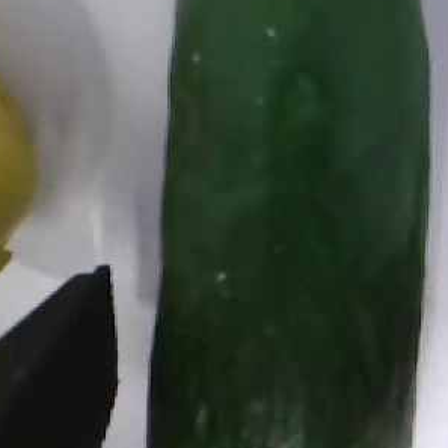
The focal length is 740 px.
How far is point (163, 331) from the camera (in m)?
0.109
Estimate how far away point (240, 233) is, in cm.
10.0
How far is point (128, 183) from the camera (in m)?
0.138
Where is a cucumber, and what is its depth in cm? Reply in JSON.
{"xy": [291, 210], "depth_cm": 9.9}
